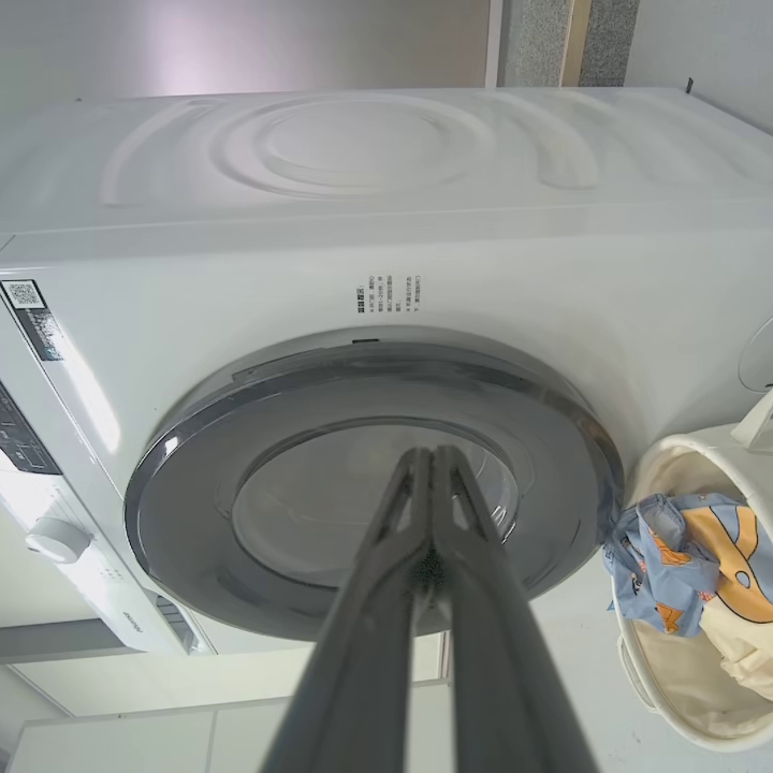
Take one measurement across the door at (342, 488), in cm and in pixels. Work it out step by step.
Real size ≈ 43.8 cm
Endpoints: (126, 530), (607, 438)
Size in the image = √((607 − 126)² + (530 − 438)²) = 490 px
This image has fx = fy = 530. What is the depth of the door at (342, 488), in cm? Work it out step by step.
Depth = focal length × real size ÷ size in the image = 530 × 43.8 ÷ 490 = 47.4 cm
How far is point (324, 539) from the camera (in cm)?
60.7
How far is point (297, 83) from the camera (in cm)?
109.6
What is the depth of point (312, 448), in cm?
47.2
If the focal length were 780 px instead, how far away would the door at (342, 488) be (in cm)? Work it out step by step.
Depth = focal length × real size ÷ size in the image = 780 × 43.8 ÷ 490 = 69.7 cm
